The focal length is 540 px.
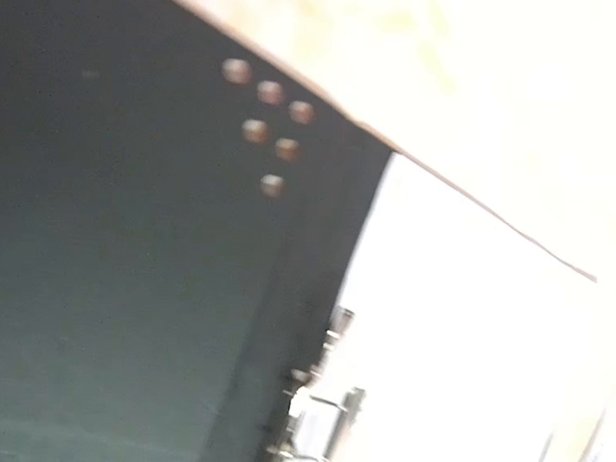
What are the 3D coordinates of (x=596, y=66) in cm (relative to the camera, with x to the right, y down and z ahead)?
(16.7, -8.7, 31.0)

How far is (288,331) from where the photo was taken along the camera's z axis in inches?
8.96

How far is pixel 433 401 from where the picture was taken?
0.280 metres

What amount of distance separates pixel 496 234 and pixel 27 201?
0.709ft

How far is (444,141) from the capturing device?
0.259m

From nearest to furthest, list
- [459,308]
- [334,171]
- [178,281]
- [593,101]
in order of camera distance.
[178,281]
[334,171]
[459,308]
[593,101]

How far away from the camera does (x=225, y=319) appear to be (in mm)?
213

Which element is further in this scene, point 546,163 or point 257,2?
point 546,163

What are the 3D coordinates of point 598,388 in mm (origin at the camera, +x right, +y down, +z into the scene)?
(209, 106, 370)

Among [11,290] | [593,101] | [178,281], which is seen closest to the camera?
[11,290]

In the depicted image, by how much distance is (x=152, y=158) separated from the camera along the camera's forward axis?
7.48 inches

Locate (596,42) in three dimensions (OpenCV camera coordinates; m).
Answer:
(0.164, -0.099, 0.306)

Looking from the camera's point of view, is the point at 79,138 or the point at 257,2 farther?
the point at 257,2

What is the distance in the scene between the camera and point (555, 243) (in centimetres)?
31.6

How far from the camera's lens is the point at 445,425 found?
0.288 metres

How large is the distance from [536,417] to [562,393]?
2.7 centimetres

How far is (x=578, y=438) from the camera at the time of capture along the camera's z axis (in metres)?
0.367

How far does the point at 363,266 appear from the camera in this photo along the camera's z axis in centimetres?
24.1

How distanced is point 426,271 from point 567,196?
0.117 metres

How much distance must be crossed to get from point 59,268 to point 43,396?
1.62 inches

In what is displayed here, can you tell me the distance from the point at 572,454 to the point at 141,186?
1.131 feet

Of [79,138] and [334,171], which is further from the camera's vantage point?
[334,171]

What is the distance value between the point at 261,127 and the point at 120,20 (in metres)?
0.056
